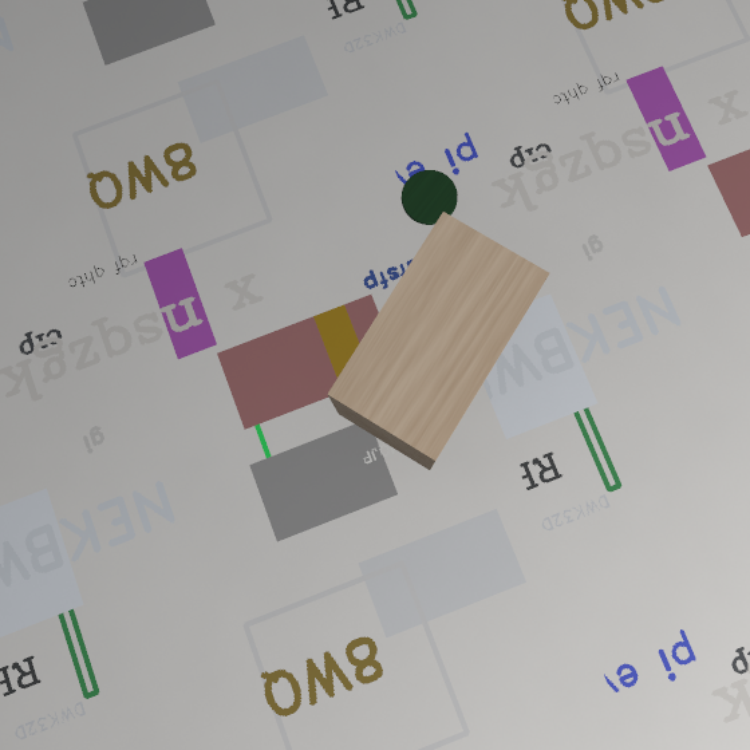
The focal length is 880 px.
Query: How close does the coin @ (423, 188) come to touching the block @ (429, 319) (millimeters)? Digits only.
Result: 12
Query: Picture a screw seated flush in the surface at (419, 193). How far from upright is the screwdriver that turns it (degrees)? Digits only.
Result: 0
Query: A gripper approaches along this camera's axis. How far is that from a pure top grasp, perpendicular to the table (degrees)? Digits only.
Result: 10
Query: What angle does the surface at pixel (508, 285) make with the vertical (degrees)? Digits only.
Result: 90
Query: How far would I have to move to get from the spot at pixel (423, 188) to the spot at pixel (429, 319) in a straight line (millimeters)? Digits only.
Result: 70
